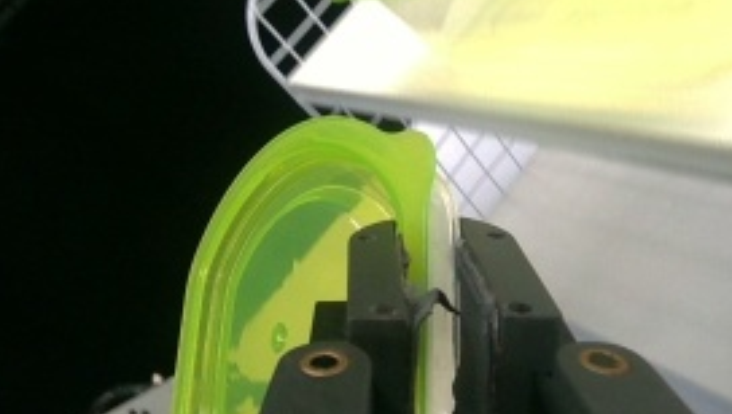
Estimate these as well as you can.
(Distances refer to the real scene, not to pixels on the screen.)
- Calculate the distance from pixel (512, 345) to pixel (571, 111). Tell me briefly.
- Close to 11.0 centimetres.
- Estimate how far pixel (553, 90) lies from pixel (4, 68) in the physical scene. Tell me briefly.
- I get 104.6 centimetres.
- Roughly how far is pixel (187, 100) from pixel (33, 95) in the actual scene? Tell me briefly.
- Around 25.7 centimetres, point to point.
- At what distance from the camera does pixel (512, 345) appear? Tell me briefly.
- Around 7.6 centimetres.
